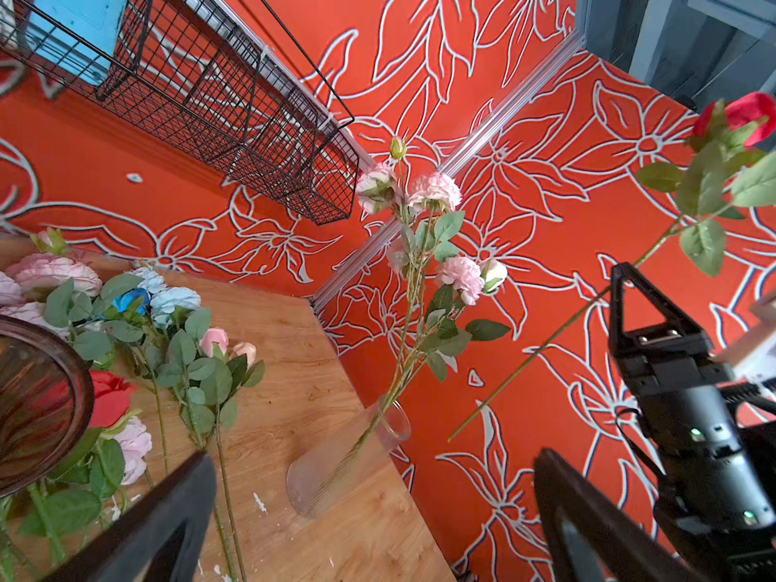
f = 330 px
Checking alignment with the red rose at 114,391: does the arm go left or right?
Left
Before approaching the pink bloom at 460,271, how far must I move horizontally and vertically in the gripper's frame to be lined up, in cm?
Right 13 cm / down 11 cm
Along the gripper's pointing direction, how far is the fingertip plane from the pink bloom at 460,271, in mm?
365 mm
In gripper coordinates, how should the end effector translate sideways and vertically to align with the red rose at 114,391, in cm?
Left 25 cm / down 14 cm
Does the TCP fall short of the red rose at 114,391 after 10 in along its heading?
No
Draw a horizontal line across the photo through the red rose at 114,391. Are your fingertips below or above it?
Below
